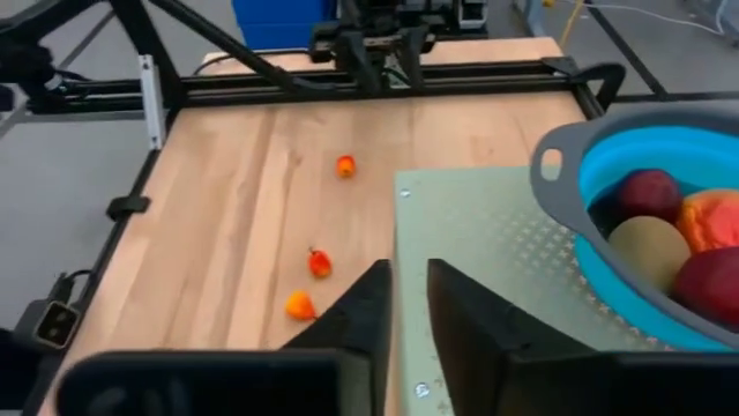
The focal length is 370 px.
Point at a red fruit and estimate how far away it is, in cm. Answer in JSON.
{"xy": [648, 192], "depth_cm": 27.7}
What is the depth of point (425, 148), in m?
0.604
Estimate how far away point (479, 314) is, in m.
0.070
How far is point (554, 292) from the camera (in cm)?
28.5
